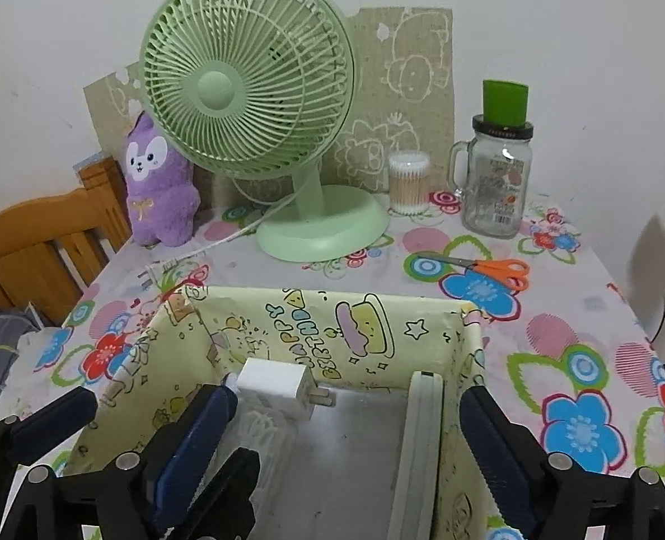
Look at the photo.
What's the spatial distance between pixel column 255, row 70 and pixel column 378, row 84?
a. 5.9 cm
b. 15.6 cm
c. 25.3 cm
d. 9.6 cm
c. 25.3 cm
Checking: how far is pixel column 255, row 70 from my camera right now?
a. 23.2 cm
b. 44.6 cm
a. 23.2 cm
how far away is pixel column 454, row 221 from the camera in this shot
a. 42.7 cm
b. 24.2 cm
a. 42.7 cm
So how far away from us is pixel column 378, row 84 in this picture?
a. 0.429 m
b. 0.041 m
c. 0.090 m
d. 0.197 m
a. 0.429 m
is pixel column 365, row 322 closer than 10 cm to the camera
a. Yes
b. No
b. No
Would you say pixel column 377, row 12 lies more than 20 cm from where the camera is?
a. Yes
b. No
a. Yes
